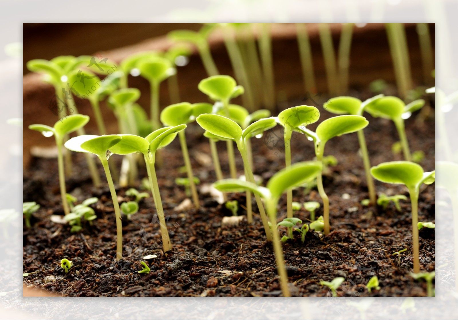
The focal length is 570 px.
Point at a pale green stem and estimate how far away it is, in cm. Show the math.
Location: (116, 208)
Opposite edges: (106, 158), (121, 258)
Size in the image = sqrt((121 - 106)**2 + (258 - 158)**2) = 101 px
Physical size ~ 5.0 cm
Depth = focal length * physical size / size in the image = 570 * 5.0 / 101 = 28.2 cm
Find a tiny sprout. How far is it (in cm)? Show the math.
Location: (412, 185)
Opposite edges: (400, 161), (419, 272)
Size in the image = sqrt((419 - 400)**2 + (272 - 161)**2) = 113 px
Physical size ~ 4.8 cm
Depth = focal length * physical size / size in the image = 570 * 4.8 / 113 = 24.2 cm
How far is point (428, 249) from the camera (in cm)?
28.2
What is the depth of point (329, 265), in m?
0.266
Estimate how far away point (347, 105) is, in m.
0.296
